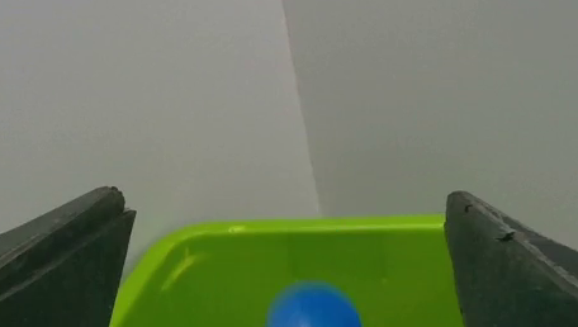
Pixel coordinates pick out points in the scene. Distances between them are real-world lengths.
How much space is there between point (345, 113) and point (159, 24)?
0.231 meters

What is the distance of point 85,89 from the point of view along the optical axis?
39.2 cm

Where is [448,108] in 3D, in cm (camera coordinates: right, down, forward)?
(15.2, -5.3, 51.7)

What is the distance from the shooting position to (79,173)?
0.400 meters

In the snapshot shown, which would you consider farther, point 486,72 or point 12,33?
point 486,72

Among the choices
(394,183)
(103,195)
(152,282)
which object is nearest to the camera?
(103,195)

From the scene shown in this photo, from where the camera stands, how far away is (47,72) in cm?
36.7

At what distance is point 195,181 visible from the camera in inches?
19.63

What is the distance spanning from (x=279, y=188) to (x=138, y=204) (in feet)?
0.624

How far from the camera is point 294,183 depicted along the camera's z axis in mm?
627

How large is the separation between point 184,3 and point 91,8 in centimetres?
9.1

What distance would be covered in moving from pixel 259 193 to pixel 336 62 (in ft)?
0.516

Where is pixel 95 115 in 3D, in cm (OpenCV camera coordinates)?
(-14.1, -3.5, 40.2)

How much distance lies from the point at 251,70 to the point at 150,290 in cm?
23.1

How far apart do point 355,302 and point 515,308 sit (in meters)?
0.378

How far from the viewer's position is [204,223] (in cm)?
47.1

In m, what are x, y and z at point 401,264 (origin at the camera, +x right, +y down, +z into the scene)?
(0.089, 0.079, 0.437)

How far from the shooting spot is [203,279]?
0.467 metres

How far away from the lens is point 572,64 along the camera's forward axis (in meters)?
0.434

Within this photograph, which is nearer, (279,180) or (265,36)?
(265,36)

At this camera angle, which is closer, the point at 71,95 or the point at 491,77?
the point at 71,95

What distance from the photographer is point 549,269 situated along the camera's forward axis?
0.292 feet

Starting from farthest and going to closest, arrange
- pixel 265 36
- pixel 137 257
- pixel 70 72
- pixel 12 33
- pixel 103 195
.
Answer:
1. pixel 265 36
2. pixel 137 257
3. pixel 70 72
4. pixel 12 33
5. pixel 103 195
